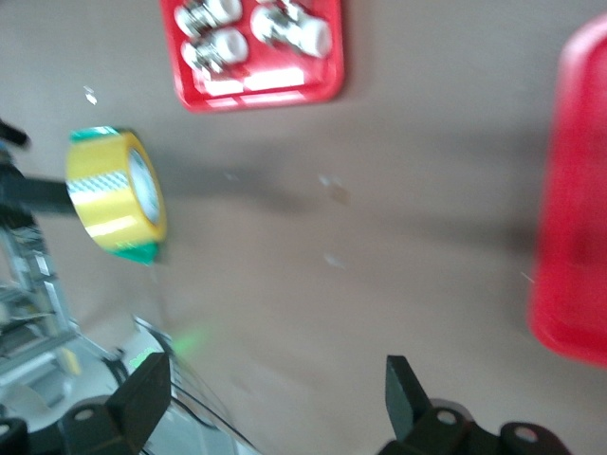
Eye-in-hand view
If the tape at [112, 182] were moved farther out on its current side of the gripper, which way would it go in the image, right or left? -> left
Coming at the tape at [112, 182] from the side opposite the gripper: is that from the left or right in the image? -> left
